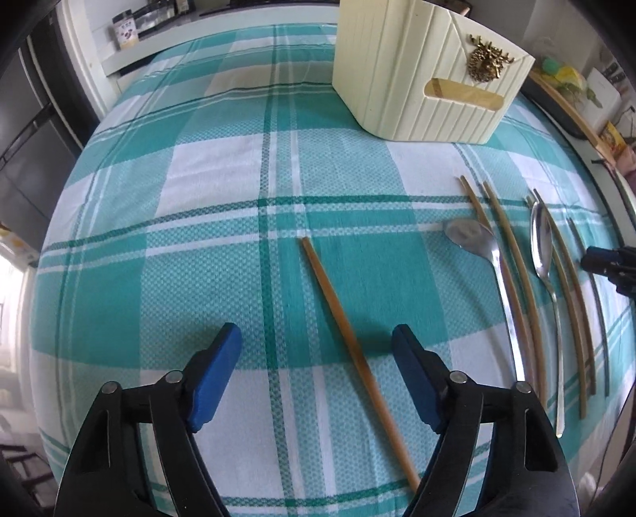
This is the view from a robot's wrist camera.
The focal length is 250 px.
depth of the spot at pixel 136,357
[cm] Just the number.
10.7
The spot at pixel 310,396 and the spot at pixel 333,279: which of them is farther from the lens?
spot at pixel 333,279
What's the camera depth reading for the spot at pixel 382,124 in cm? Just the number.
16.8
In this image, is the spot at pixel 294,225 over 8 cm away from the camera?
yes
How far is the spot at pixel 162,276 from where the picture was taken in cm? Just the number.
12.7
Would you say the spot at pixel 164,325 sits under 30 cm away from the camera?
yes
